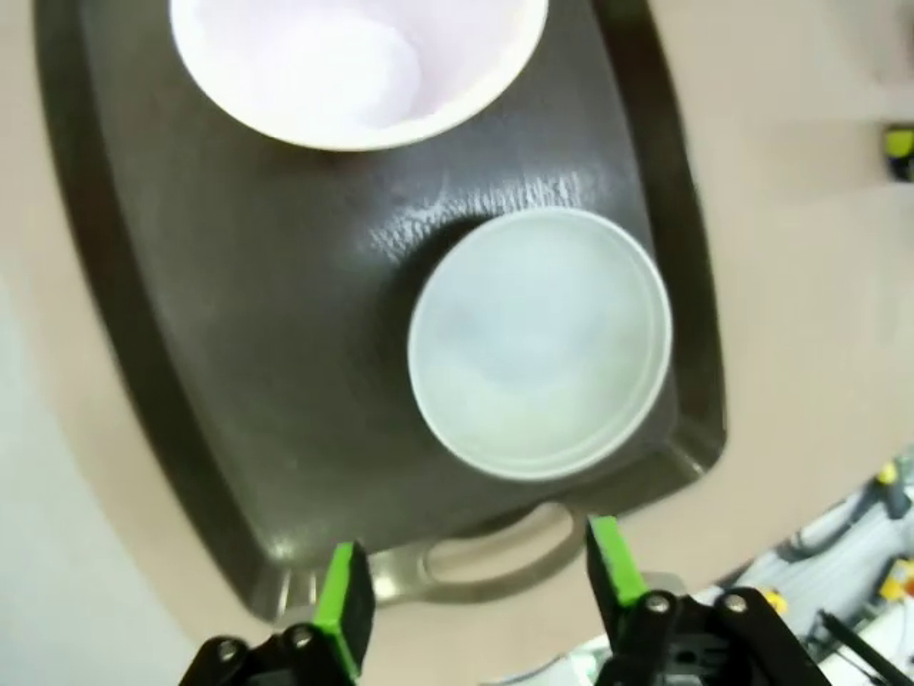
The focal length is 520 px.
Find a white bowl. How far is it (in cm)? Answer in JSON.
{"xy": [540, 327], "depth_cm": 24.1}
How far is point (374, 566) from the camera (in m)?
0.265
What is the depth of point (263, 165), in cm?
20.9
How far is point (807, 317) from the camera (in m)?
0.295
